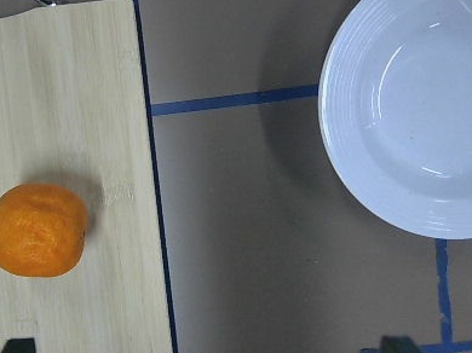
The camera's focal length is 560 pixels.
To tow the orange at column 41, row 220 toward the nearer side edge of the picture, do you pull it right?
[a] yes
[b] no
b

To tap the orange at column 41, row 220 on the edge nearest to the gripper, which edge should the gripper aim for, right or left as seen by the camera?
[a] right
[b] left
a

